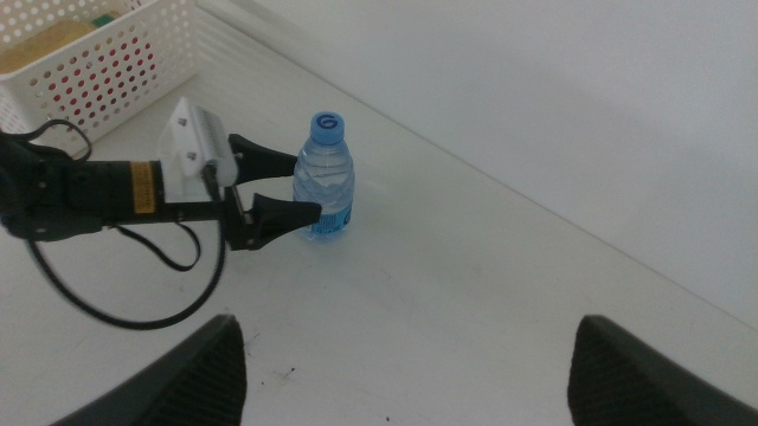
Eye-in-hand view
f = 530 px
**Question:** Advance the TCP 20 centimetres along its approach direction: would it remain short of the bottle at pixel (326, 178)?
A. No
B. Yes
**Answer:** B

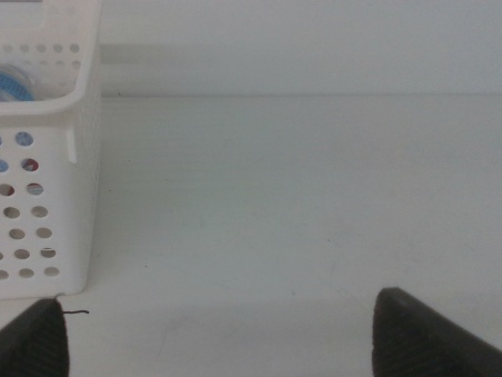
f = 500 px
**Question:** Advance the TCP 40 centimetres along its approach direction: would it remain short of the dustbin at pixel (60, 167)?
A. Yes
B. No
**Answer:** B

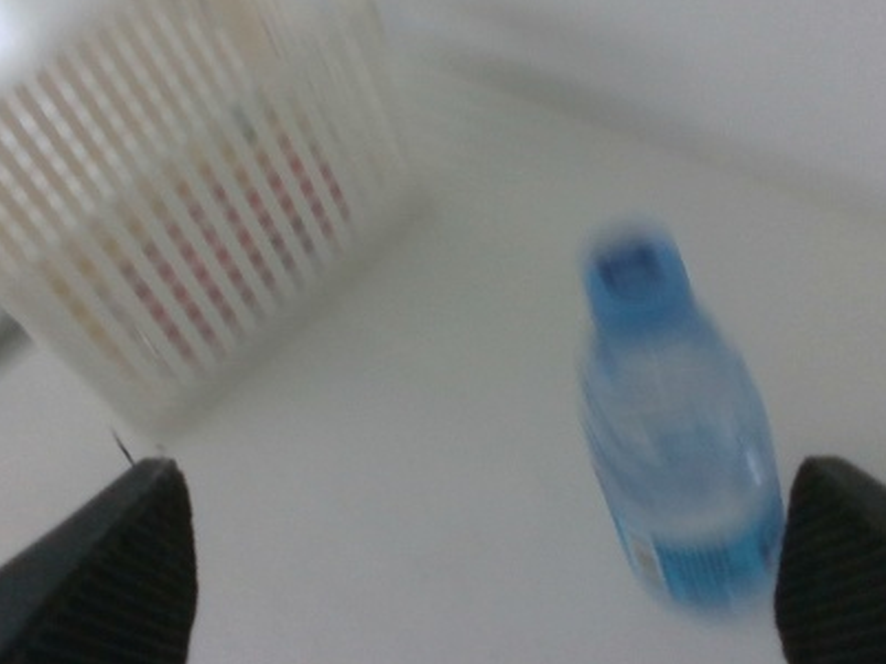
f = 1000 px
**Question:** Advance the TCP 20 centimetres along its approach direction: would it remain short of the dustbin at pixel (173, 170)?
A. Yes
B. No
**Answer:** A

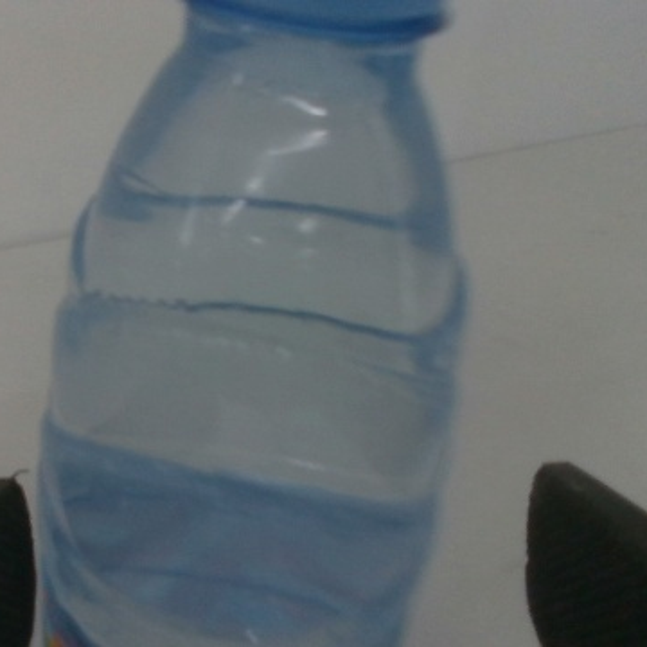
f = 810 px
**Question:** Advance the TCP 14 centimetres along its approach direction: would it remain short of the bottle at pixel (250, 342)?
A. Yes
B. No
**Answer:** A

